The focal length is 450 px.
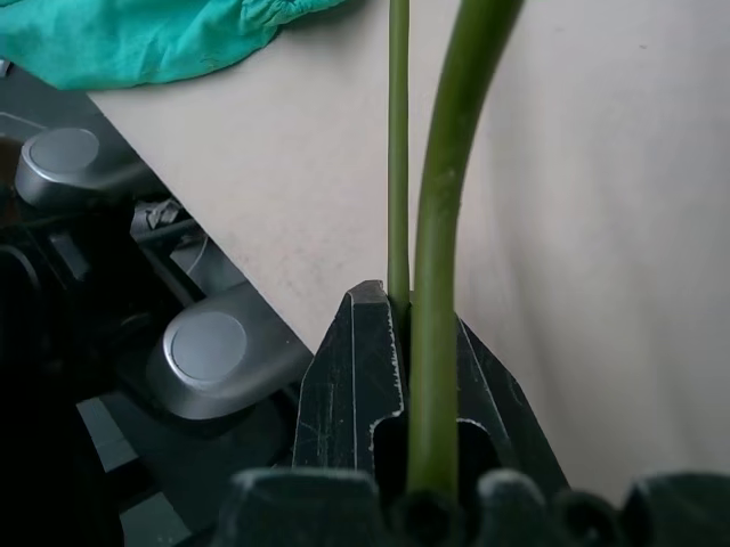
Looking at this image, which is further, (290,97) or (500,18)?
(290,97)

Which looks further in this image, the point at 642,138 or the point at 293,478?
the point at 642,138

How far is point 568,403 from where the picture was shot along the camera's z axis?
125 millimetres

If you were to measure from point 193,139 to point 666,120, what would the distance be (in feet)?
0.539

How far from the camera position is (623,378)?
0.119m

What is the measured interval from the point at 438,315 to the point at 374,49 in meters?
0.118

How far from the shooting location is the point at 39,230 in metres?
0.332

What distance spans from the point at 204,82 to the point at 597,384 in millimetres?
177

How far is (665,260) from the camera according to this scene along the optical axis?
11.6 centimetres

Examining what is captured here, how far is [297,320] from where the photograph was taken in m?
0.166

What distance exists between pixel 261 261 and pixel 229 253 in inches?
0.63

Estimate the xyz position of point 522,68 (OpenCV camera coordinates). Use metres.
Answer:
(0.046, -0.059, 0.130)

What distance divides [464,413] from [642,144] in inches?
3.84

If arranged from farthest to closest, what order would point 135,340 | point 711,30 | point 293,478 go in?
point 135,340 → point 711,30 → point 293,478

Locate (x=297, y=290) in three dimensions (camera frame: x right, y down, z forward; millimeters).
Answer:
(-24, 7, 166)

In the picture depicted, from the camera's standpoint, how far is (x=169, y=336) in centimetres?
32.2

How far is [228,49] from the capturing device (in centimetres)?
16.8

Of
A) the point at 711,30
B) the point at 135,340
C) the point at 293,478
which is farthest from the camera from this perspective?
the point at 135,340

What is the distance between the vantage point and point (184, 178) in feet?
0.618

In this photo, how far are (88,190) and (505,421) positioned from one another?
1.400ft

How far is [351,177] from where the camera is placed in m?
0.155

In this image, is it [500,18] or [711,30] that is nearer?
[500,18]

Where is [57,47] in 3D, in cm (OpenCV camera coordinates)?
(-13.6, -10.0, 19.9)
